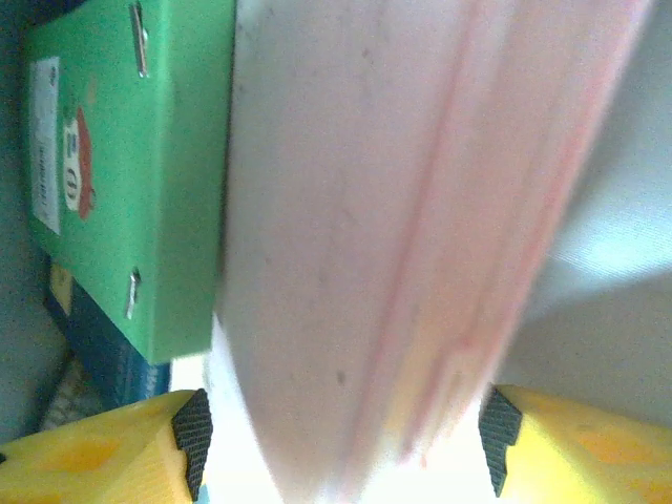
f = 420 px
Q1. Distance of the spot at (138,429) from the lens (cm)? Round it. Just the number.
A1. 7

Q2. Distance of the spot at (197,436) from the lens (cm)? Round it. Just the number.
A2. 9

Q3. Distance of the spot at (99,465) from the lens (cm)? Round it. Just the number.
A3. 6

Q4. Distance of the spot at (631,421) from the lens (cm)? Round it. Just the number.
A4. 7

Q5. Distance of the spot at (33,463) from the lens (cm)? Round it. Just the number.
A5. 6

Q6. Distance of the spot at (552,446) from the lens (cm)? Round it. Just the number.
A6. 6

